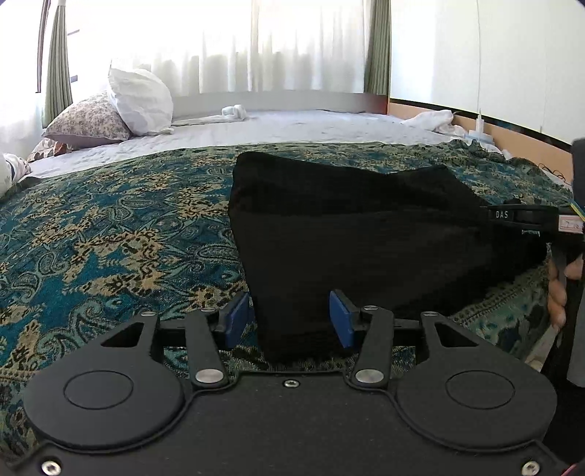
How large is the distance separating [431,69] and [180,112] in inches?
59.57

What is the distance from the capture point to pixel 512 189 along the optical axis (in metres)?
0.430

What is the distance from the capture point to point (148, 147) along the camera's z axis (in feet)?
2.375

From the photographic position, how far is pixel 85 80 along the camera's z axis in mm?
1159

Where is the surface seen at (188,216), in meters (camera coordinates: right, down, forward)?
(-0.119, -0.017, 0.303)

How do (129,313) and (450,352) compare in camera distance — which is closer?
(450,352)

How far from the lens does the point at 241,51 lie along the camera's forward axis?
4.643ft

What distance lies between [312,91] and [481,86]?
42.78 inches

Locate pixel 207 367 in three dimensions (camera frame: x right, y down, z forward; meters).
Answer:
(-0.022, 0.036, 0.063)

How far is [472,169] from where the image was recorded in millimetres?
549

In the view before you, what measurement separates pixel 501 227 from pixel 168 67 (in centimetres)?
178.9

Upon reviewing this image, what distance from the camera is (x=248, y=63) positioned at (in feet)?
4.797

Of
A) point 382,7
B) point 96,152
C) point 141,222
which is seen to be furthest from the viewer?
point 382,7

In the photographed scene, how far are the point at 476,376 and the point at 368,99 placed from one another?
204.1cm

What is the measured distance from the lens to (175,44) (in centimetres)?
127.9

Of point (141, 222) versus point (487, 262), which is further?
point (141, 222)

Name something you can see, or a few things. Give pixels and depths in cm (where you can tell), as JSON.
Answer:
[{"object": "floral pillow", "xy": [88, 121], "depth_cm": 81.8}, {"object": "white sheet", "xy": [293, 126]}, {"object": "teal patterned bedspread", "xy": [109, 235], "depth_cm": 25.8}, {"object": "black pants", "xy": [358, 235]}, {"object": "white pillow", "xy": [141, 100], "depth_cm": 88.9}]

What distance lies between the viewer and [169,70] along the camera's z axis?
135.2cm
